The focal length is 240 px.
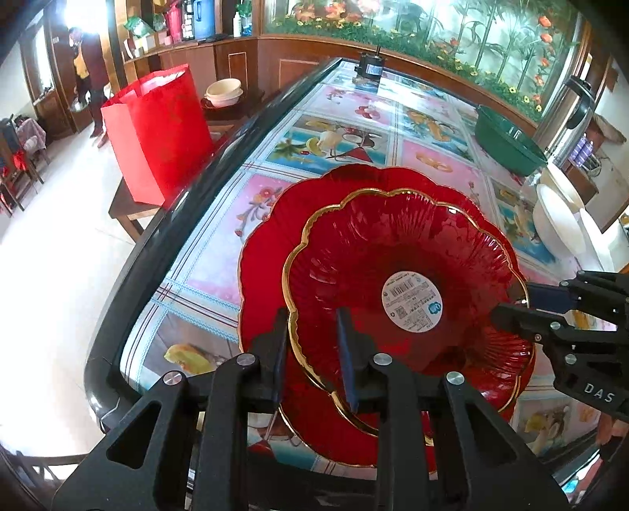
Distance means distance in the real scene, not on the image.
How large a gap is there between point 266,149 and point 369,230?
161 mm

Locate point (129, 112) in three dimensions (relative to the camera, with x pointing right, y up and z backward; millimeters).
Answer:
(-346, 275, -299)

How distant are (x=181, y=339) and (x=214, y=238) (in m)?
0.082

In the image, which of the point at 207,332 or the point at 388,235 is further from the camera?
the point at 388,235

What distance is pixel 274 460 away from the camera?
103mm

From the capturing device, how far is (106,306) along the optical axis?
0.462 feet

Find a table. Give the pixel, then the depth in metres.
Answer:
(354, 114), 0.312 metres

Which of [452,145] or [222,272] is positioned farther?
[452,145]

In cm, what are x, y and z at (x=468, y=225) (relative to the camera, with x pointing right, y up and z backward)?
(11.8, 2.4, -15.4)

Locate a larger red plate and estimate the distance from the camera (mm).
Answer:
(267, 252), 129 mm

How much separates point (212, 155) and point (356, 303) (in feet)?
0.698

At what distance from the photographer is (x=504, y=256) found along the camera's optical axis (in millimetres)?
137

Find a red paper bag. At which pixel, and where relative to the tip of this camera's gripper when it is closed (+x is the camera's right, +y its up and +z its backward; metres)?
(157,130), offset (-0.320, 0.298, -0.247)

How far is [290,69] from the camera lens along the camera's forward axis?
105.7 centimetres

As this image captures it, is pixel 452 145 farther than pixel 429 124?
No

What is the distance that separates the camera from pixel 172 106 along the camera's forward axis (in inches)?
14.76

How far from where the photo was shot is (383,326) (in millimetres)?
136

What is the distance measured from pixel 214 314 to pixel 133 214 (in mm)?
610

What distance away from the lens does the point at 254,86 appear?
117.3 cm

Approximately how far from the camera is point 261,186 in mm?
214
